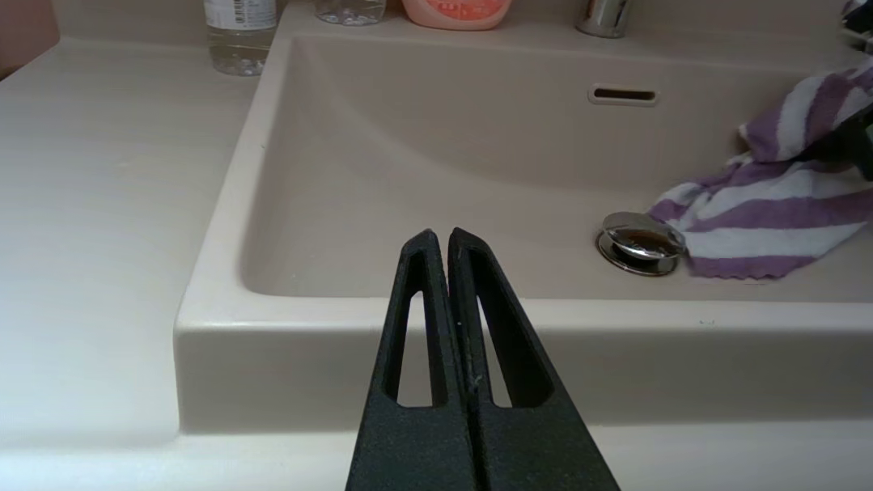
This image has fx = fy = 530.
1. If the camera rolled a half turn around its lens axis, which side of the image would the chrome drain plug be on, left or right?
left
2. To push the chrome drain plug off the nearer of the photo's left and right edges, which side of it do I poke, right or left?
left
